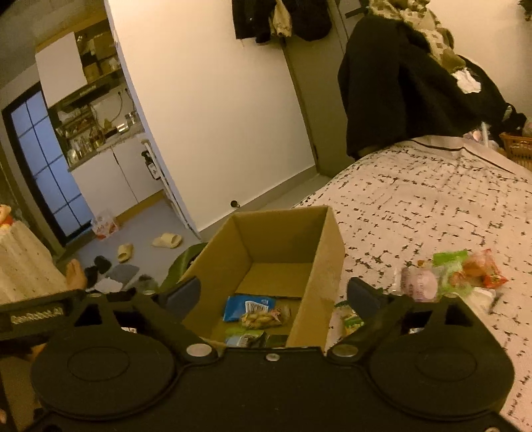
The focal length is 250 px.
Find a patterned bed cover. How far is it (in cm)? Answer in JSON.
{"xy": [416, 198], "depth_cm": 38.5}
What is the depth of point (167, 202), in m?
2.108
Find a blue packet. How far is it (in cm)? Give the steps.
Pixel: (239, 305)
Edges: (224, 310), (274, 299)
Apparent span = sqrt((274 - 224)^2 + (310 - 299)^2) = 51 px
True span ≈ 6.8 cm
Distance from the camera = focal length * true span / apparent span = 250 * 6.8 / 51 = 33.3 cm
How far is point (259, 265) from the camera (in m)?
0.390
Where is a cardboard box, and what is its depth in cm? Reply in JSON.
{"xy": [287, 255], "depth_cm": 36.6}
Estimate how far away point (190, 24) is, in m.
0.963
